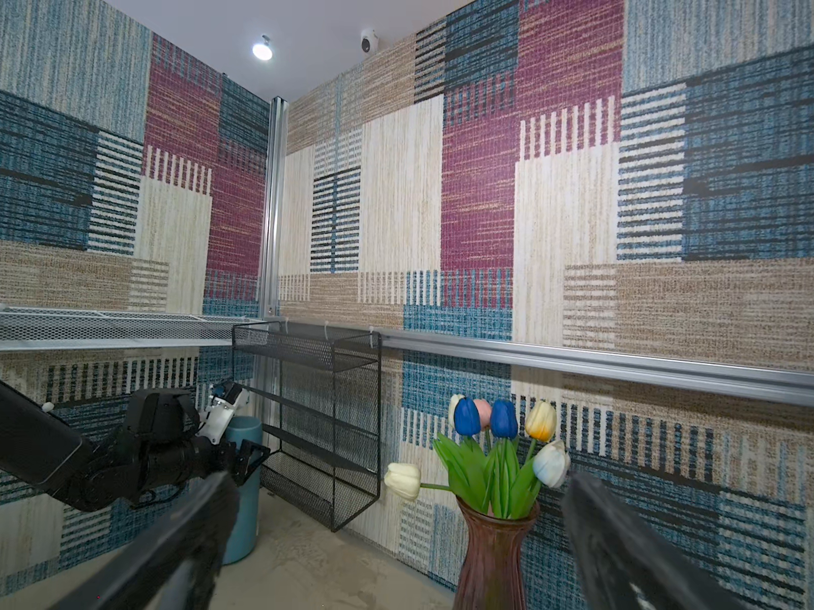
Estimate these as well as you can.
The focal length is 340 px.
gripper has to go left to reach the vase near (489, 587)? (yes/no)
No
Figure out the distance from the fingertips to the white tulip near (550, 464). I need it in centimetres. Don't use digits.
Thirty-three centimetres
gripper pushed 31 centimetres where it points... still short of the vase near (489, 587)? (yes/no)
No
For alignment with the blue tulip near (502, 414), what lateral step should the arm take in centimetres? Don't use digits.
Fourteen centimetres right
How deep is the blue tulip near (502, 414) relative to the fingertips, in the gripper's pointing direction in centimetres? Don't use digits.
Twenty-seven centimetres
